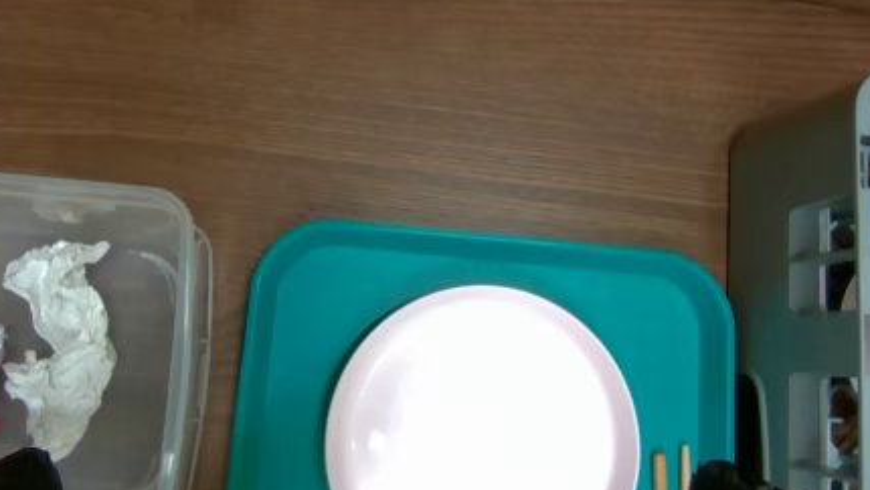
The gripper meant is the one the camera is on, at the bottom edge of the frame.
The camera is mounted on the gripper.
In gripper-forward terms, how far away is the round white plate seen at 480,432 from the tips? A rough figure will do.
0.24 m.
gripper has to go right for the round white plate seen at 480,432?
Yes.
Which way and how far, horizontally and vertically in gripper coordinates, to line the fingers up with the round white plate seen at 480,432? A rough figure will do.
0.06 m right; 0.20 m down.
